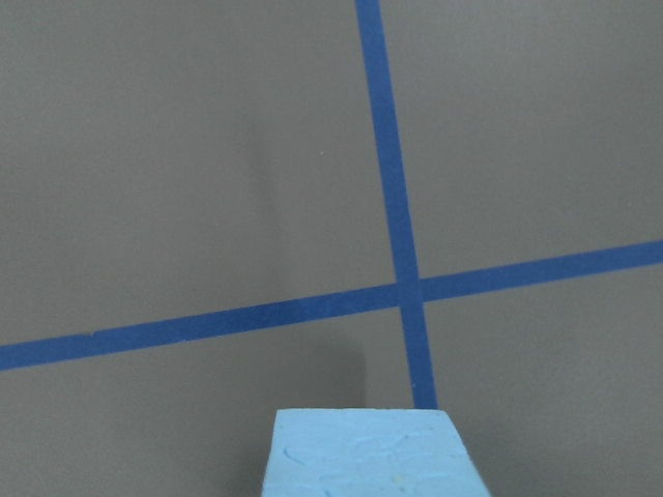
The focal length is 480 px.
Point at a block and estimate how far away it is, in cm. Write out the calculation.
Position in the image: (329, 452)
Edge pixels: (270, 452), (466, 452)
Span in pixels = 466 - 270 = 196 px
Actual span: about 5.6 cm
Depth = focal length * actual span / span in pixels = 480 * 5.6 / 196 = 13.7 cm
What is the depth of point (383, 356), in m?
0.20
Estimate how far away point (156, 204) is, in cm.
19.7
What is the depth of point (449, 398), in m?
0.21
